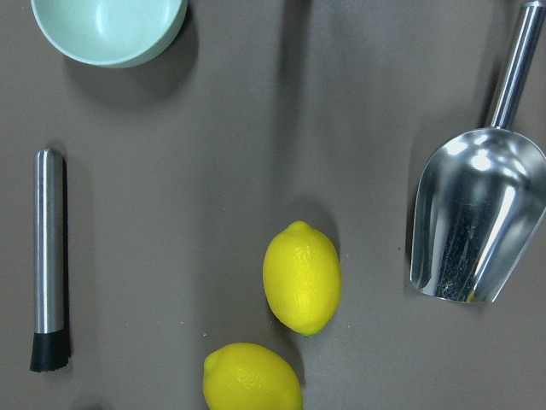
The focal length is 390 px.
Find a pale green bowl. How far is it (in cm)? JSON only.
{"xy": [105, 33], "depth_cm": 37.3}
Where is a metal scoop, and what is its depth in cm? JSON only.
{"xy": [480, 204], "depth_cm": 31.5}
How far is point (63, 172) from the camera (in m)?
0.387
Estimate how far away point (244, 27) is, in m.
0.366
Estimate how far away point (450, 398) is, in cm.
34.8
